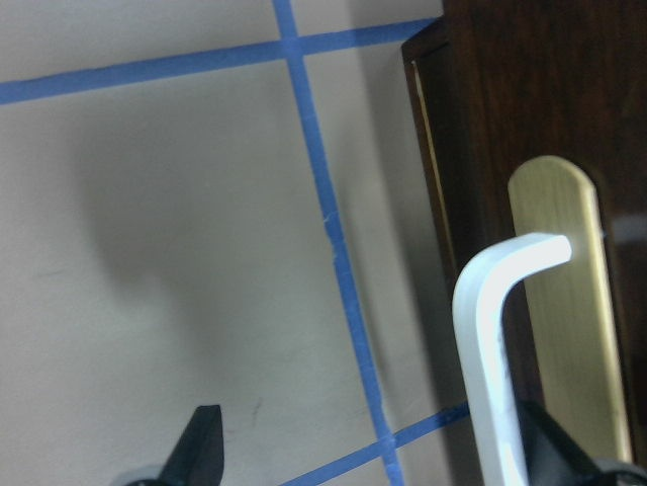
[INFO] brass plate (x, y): (567, 305)
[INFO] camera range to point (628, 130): 5.5 inches
